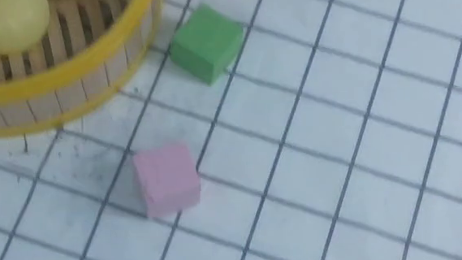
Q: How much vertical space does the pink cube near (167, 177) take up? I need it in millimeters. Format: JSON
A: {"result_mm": 37}
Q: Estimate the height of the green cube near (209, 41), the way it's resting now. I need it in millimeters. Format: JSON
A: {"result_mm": 33}
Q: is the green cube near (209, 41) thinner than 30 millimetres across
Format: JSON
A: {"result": false}
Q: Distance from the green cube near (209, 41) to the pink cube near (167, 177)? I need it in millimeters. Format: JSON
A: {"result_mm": 100}
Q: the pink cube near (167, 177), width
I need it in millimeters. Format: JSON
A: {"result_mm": 35}
